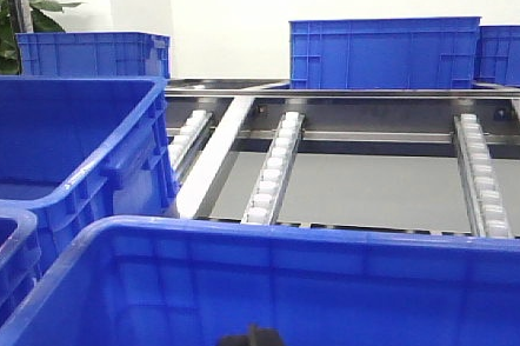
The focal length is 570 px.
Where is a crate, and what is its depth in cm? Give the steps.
Position in the image: (399, 52)
Edge pixels: (291, 53), (474, 53)
Size in pixels = 474 - 291 = 183 px
Physical size ~ 37.6 cm
Depth = focal length * physical size / size in pixels = 570 * 37.6 / 183 = 117.1 cm
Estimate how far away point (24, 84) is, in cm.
74.4
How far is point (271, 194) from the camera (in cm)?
76.8
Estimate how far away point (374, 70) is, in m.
1.23
